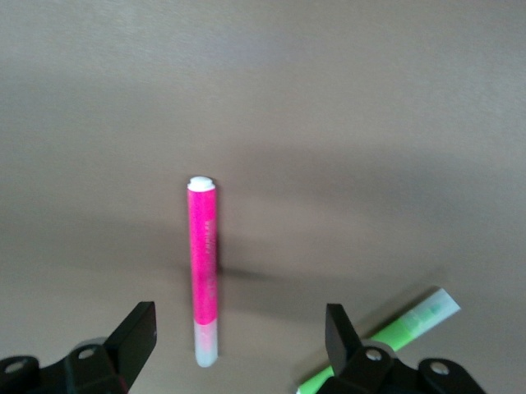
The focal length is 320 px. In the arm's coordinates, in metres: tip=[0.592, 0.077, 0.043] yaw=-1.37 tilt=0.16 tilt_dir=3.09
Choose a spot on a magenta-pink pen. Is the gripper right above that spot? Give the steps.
Magenta-pink pen: pixel (201, 188)
Where the gripper would land: (250, 270)
Offset right in the image ≈ -0.025 m
Offset up in the image ≈ 0.059 m
Image right, in the arm's axes = (cos(yaw), sin(yaw)) = (cos(-1.37), sin(-1.37)) = (0.199, -0.980)
Image up, in the arm's axes = (-sin(yaw), cos(yaw)) = (0.980, 0.199)
Move = offset right × image right + offset up × image up = -0.025 × (0.199, -0.980) + 0.059 × (0.980, 0.199) = (0.053, 0.036) m
New position = tip + move = (0.592, 0.077) + (0.053, 0.036) = (0.645, 0.113) m
Distance to move = √(0.053² + 0.036²) = 0.064 m
Lined up (within 0.02 m)? 0.064 ≥ 0.02, so no
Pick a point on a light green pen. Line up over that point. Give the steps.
Light green pen: pixel (439, 305)
Where the gripper would land: (250, 270)
Offset right in the image ≈ 0.124 m
Offset up in the image ≈ -0.022 m
Image right, in the arm's axes = (cos(yaw), sin(yaw)) = (cos(-1.37), sin(-1.37)) = (0.199, -0.980)
Image up, in the arm's axes = (-sin(yaw), cos(yaw)) = (0.980, 0.199)
Move = offset right × image right + offset up × image up = 0.124 × (0.199, -0.980) + (-0.022) × (0.980, 0.199) = (0.003, -0.126) m
New position = tip + move = (0.592, 0.077) + (0.003, -0.126) = (0.595, -0.049) m
Distance to move = √(0.003² + (-0.126)²) = 0.126 m
Lined up to begin with (within 0.02 m)? 0.126 ≥ 0.02, so no
